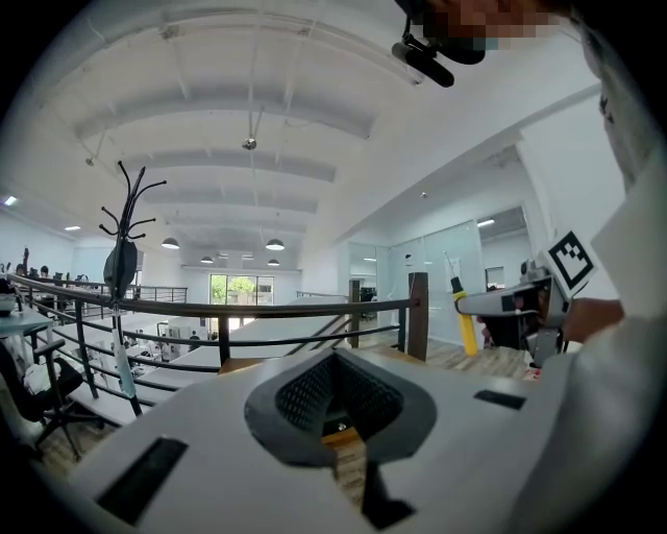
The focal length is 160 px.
| the yellow handle at (463, 319) camera distance | 0.2 meters |
| est. distance the yellow handle at (463, 319) to the metal railing at (208, 314) | 1.1 meters |
| the metal railing at (208, 314) range from camera | 0.8 meters |
| z offset point (416, 232) from point (372, 141) | 1.4 meters |
| point (454, 184) z distance from camera | 2.4 meters |
| depth at point (452, 307) | 2.8 meters |
